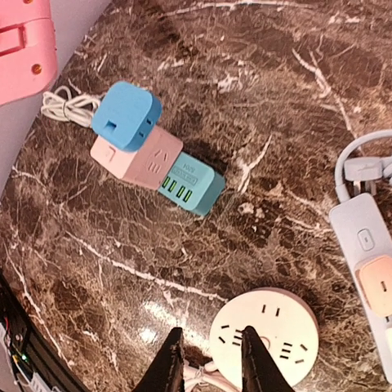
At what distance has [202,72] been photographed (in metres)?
0.348

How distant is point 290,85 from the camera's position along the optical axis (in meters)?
0.292

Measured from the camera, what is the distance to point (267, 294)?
8.94 inches

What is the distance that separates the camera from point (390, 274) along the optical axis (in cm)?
15.5

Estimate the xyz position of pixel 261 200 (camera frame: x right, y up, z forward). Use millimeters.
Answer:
(66, -5, 278)

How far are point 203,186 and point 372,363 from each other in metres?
0.243

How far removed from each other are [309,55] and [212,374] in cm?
37.0

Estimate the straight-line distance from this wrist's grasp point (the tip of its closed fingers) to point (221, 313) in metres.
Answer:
0.158

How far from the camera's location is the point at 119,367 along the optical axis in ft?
0.996

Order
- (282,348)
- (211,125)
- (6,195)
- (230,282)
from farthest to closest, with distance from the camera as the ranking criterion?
(6,195), (211,125), (230,282), (282,348)

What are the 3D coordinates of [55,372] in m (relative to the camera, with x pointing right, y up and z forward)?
(-0.227, -0.278, 0.347)

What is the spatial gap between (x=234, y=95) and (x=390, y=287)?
262 millimetres

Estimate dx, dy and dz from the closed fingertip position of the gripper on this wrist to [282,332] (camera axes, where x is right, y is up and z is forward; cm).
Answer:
(6.8, -6.6, 12.0)

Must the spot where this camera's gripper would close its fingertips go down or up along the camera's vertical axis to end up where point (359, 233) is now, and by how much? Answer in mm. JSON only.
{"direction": "up", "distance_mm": 20}

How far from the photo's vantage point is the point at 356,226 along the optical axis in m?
0.209

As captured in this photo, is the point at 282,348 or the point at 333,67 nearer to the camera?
the point at 282,348

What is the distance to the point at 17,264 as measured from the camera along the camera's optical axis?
17.15 inches

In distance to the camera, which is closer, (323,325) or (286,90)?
(323,325)

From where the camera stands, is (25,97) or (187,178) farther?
(187,178)

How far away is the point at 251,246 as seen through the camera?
272mm

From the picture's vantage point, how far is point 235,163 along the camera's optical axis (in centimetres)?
29.9

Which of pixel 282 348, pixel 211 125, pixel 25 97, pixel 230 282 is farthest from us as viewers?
pixel 211 125

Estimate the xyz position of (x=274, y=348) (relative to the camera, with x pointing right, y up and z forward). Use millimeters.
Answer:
(67, -133, 212)

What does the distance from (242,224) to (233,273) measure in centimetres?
5.1

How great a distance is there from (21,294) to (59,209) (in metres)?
0.182

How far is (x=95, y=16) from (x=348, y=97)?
22.46 inches

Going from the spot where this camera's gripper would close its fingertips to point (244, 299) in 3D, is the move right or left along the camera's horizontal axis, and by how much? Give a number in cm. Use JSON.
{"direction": "right", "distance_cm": 3.7}
